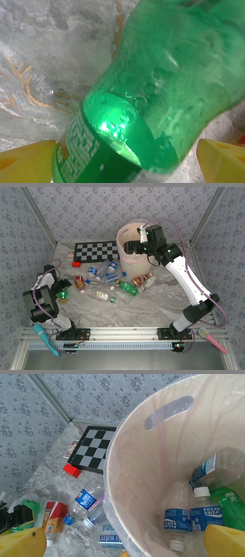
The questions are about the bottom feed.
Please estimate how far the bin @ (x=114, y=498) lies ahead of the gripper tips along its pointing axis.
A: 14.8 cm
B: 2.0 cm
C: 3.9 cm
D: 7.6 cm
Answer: D
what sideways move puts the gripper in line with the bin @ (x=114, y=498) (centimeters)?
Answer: left by 1.0 cm
